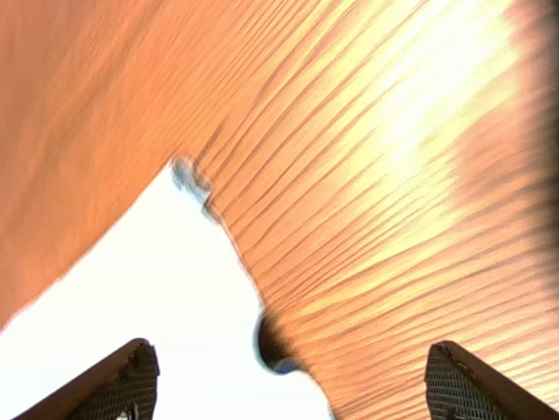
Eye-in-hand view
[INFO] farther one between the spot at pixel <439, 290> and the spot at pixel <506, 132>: the spot at pixel <439, 290>
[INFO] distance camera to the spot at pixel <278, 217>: 26.3 centimeters
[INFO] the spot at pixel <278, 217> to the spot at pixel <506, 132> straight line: 13.4 centimeters
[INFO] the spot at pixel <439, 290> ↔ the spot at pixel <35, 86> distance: 33.7 centimeters
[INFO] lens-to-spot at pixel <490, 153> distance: 19.3 centimeters
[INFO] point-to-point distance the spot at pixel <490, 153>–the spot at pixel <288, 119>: 10.7 centimeters
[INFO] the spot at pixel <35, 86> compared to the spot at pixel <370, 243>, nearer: the spot at pixel <370, 243>
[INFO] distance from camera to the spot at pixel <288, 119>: 24.0 centimeters
